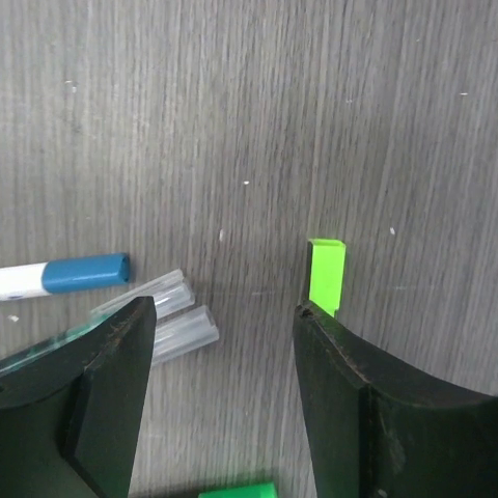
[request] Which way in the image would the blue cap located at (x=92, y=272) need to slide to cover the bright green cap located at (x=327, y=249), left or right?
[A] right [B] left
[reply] A
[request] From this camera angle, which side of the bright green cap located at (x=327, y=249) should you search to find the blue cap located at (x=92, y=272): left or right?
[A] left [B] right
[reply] A
